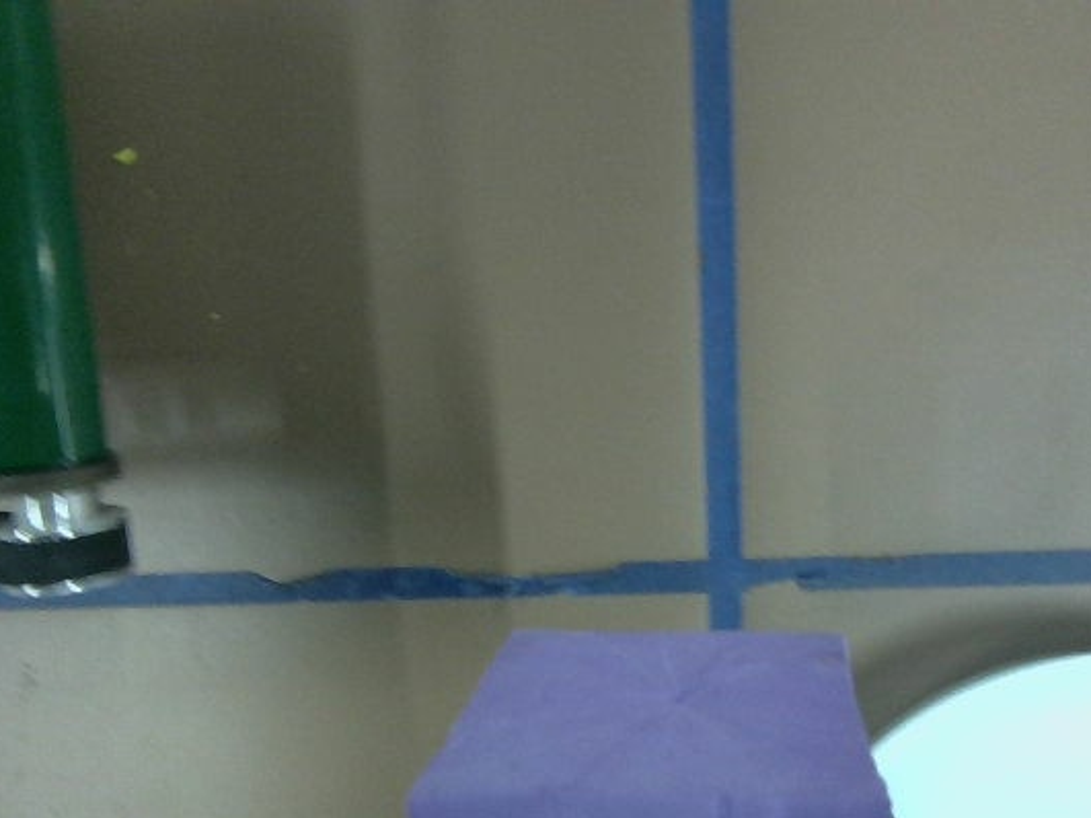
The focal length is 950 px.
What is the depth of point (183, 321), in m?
0.26
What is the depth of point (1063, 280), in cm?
24.1
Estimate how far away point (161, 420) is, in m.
0.27
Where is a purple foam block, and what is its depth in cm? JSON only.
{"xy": [648, 810], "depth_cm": 13.8}
